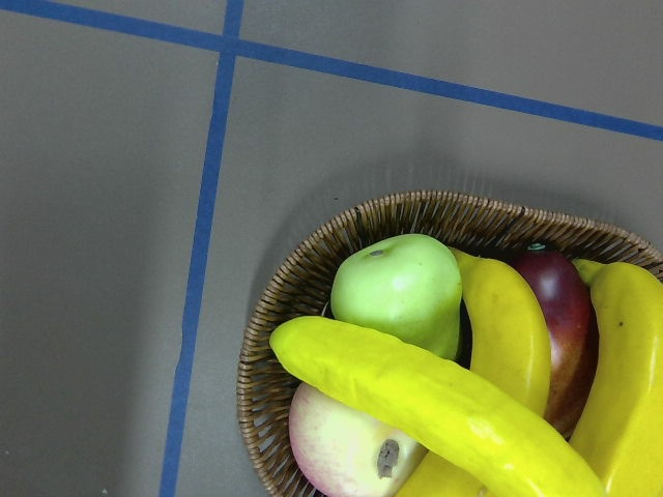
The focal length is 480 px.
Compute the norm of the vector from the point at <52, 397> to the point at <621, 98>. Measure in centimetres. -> 42.5
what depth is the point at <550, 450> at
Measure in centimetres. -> 18.4
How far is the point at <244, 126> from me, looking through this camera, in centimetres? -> 29.7
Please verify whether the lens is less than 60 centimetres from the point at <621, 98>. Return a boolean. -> True
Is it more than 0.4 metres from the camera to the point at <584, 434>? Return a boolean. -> False
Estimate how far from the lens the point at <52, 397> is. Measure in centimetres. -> 29.2
